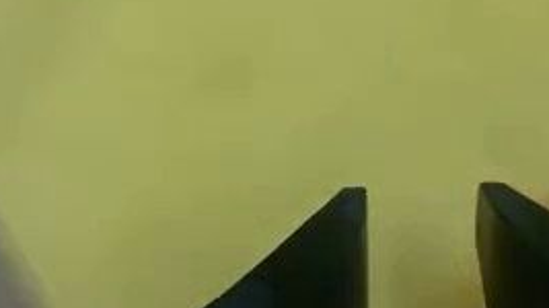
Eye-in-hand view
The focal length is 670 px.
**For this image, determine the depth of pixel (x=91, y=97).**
16.9 cm from the camera.

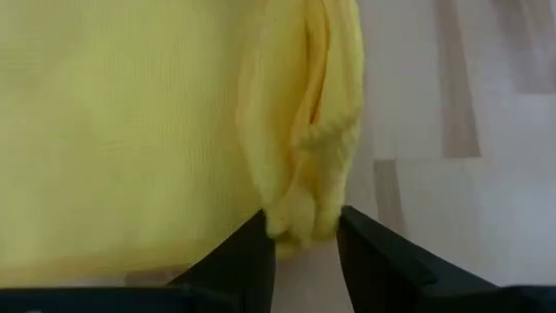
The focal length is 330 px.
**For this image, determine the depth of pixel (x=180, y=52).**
13.0 cm from the camera.

